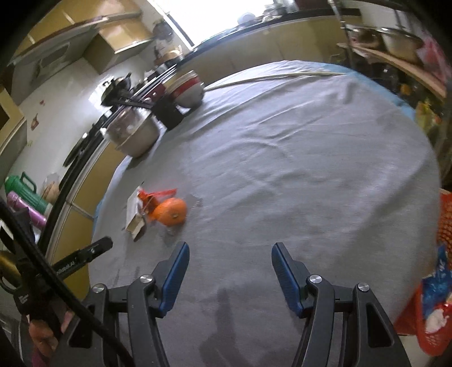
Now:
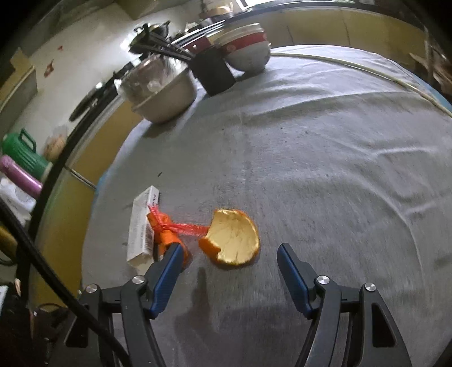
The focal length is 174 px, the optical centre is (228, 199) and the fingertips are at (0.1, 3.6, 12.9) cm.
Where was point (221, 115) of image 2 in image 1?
[175, 139]
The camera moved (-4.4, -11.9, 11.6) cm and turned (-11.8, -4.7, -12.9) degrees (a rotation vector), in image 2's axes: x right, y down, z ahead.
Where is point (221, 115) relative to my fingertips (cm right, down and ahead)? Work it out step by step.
Same point in image 1: (175, 139)
Lens distortion: small
Without the rotation = (175, 139) rotated by (11.8, 4.7, 12.9) degrees = (206, 87)
Shift in y = 87 − 115 = -28 px
Pixels from centre = 87 − 199 = -112 px
Depth = (focal length × move down − pixels from centre × move ahead) / shift = (174 × (-11.9) − (-112) × 11.6) / (-28) = (-2070.6 − (-1299.2)) / (-28) = -771.4 / (-28) = 27.6 cm
Right of the camera ≈ -1.2 cm
Down from the camera ≈ -14.6 cm
From the fingertips = (right, down, depth) − fingertips = (-1.2, -14.6, 27.6) − (0.1, 3.6, 12.9) = (-1.3, -18.2, 14.7) cm
Between the fingers? no
